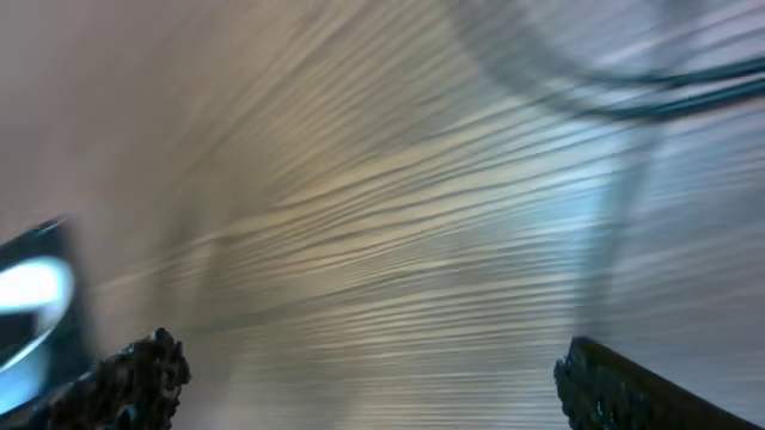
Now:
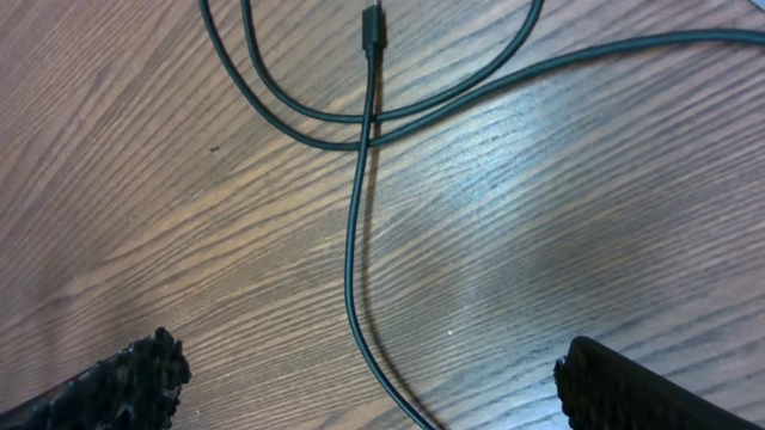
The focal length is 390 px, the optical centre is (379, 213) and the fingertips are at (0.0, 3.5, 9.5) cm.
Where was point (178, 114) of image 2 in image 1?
[389, 62]
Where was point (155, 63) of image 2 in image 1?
[374, 8]
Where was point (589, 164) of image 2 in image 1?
out of view
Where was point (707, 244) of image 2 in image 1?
out of view
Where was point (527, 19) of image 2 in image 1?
out of view
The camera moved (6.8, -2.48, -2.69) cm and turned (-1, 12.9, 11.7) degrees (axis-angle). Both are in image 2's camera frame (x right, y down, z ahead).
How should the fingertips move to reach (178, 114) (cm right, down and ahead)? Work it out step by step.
Match in image 1: (389, 62)
Lens distortion: small
Corrected for the turn = (389, 62) rotated by (1, -12.9, -11.7) degrees = (267, 60)
Parallax in x = 267 - 178 = 89 px
Pixels from centre = 267 - 379 = -112 px
Depth = (focal length × move right - pixels from centre × move ahead) / parallax = (390 × 6.8 - (-112) × (-2.69)) / 89 = (2652 - 301.28) / 89 = 2350.72 / 89 = 26.4 cm
Right of the camera = (x - centre x) × depth / focal length = (178 - 379) × 26.4 / 390 = -13.6 cm
Down from the camera = (y - centre y) × depth / focal length = (114 - 213) × 26.4 / 390 = -6.7 cm
Offset = (right, down, depth) - fingertips = (-13.6, -6.7, 26.4) - (0.0, 3.5, 9.5) = (-13.6, -10.2, 16.9) cm
Would closing now pinch that exact spot? no
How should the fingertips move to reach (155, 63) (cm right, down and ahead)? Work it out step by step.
Match in image 1: (374, 8)
Lens distortion: small
Corrected for the turn = (374, 8) rotated by (1, -12.9, -11.7) degrees = (239, 5)
Parallax in x = 239 - 155 = 84 px
Pixels from centre = 239 - 379 = -140 px
Depth = (focal length × move right - pixels from centre × move ahead) / parallax = (390 × 6.8 - (-140) × (-2.69)) / 84 = (2652 - 376.6) / 84 = 2275.4 / 84 = 27.1 cm
Right of the camera ≈ -15.8 cm
Down from the camera ≈ -10.5 cm
Offset = (right, down, depth) - fingertips = (-15.8, -10.5, 27.1) - (0.0, 3.5, 9.5) = (-15.8, -14.0, 17.6) cm
Would closing now pinch that exact spot? no
